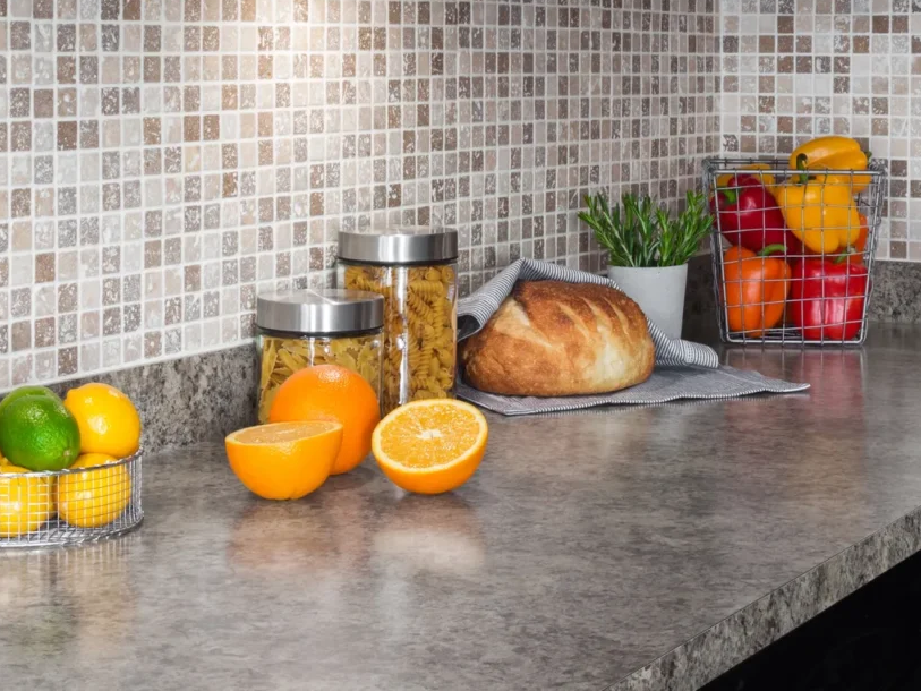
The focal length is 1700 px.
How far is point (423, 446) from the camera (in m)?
1.530
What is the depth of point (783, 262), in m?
2.432
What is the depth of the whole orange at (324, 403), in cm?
159.3
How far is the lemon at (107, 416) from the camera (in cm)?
144.6
